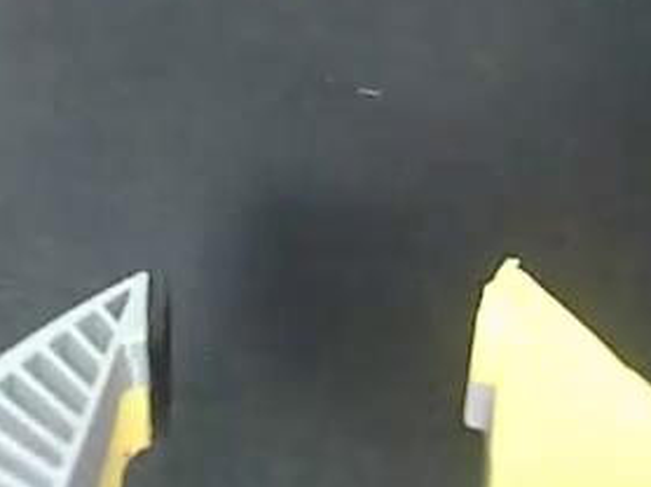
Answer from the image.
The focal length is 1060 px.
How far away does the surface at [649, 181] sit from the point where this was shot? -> 14.9 centimeters
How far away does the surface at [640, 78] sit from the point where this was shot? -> 14.5 centimeters
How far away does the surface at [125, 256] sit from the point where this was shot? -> 14.3 centimeters
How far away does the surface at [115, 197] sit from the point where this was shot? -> 14.1 centimeters
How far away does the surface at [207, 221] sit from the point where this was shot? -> 14.3 centimeters
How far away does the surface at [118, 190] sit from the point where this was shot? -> 14.1 centimeters
